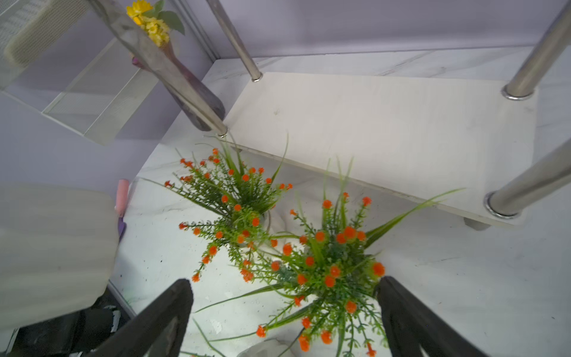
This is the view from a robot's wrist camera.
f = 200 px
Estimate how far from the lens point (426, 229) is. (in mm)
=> 294 mm.
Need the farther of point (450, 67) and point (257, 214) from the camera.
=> Point (450, 67).
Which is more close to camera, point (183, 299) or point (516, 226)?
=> Point (183, 299).
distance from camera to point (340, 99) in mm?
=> 376 mm.
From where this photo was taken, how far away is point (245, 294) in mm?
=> 341 mm.
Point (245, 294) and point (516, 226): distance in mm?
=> 367 mm.
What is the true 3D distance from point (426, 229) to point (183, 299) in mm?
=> 329 mm.
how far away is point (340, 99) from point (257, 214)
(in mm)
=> 265 mm.
